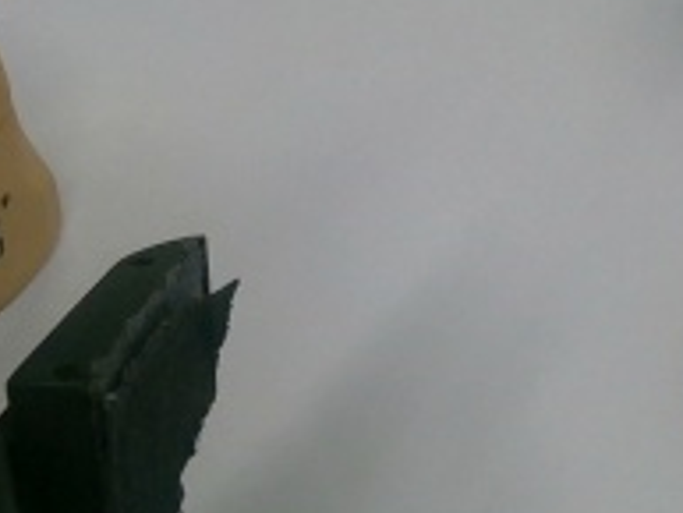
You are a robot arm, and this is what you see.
(1) How much further from the lens than the spot at pixel x=486, y=344 is the spot at pixel x=249, y=61? No need to be exact.
Solution: ~49 mm
(2) The spot at pixel x=483, y=274 — depth? No need to be exact.
Solution: ~239 mm
(3) whether the spot at pixel x=500, y=136 is farther from the viewer than the spot at pixel x=44, y=281
Solution: yes
